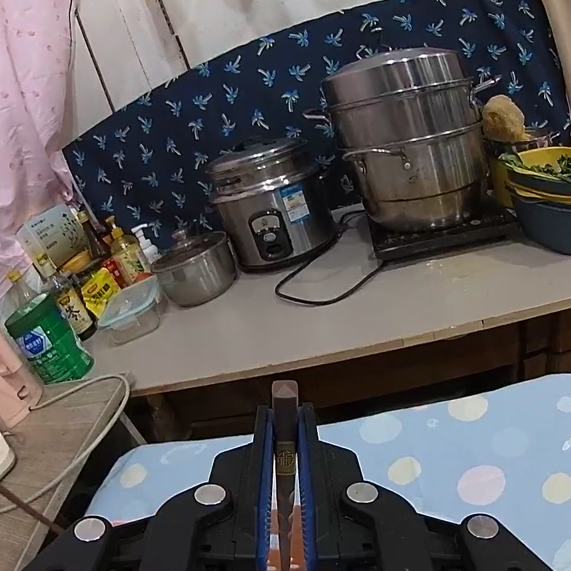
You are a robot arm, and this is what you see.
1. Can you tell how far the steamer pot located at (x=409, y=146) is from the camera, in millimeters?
563 mm
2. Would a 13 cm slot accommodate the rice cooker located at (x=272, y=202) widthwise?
no
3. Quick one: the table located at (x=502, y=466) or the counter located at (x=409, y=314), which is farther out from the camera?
the counter
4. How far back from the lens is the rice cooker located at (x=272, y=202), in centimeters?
75.1 cm
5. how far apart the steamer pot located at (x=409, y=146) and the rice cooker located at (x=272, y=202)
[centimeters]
29.9 cm
